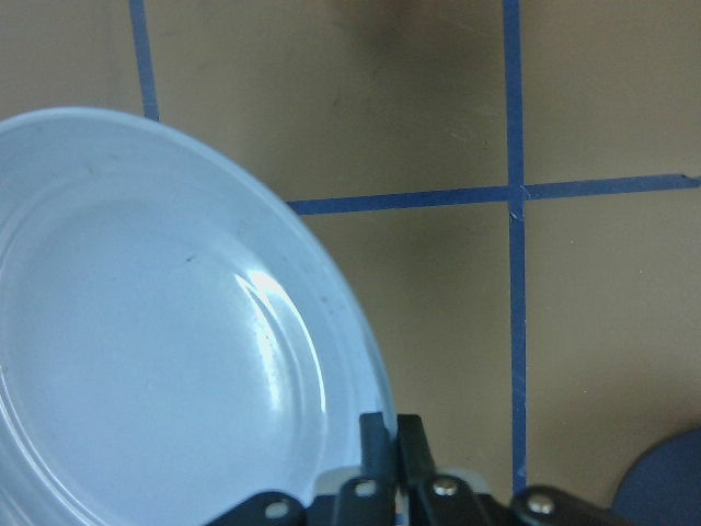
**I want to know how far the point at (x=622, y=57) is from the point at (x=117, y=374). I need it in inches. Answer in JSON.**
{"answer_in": 12.9}

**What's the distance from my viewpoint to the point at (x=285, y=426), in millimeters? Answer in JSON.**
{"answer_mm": 185}

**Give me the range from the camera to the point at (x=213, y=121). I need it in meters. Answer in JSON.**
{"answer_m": 0.339}

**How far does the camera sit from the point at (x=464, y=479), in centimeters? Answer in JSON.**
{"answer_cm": 11.7}

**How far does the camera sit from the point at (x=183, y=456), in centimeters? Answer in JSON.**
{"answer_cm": 19.3}

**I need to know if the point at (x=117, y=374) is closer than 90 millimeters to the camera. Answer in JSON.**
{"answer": false}

